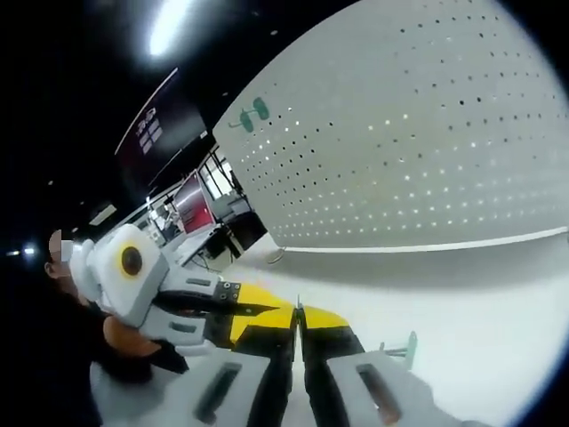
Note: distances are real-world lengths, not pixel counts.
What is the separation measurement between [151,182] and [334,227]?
0.783 meters

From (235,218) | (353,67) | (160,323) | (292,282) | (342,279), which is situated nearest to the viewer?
(160,323)

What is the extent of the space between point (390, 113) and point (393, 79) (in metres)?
0.045

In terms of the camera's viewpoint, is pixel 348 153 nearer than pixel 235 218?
Yes

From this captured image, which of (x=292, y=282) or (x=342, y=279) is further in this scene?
(x=292, y=282)

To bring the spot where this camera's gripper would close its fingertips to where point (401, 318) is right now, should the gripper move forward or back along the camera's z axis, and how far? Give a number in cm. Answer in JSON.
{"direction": "forward", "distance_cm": 5.3}

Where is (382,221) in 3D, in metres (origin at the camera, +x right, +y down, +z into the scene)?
(0.137, 0.004, 0.276)

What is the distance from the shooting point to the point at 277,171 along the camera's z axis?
1.156 feet

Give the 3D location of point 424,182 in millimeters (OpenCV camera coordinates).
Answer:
(168, -47, 202)

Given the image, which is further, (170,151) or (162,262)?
(170,151)

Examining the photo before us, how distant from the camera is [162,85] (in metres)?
0.456

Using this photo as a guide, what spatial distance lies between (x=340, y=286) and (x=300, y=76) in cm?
33.3

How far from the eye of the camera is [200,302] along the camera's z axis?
0.128 metres

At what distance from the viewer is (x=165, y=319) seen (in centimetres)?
10.4

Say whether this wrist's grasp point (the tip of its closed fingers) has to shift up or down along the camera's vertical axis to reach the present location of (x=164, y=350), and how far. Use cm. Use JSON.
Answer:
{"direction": "down", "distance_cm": 5.0}

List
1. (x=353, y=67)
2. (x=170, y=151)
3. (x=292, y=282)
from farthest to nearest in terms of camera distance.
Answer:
(x=170, y=151) → (x=292, y=282) → (x=353, y=67)

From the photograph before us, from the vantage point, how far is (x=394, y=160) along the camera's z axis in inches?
8.41

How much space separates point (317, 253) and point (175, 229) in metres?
4.759

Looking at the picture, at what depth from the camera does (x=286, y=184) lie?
14.18 inches

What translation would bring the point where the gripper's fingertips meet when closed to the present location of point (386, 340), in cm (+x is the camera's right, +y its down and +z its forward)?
(9.3, 8.6, 3.8)

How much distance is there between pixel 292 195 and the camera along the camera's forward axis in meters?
0.368

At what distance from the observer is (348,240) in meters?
0.346

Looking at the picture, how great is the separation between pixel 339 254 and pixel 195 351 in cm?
31.8

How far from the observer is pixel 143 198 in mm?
675

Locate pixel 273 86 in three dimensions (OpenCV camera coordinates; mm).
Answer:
(-37, -212, 247)

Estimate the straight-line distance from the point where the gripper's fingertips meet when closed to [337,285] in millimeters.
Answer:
189

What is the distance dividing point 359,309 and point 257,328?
0.203 m
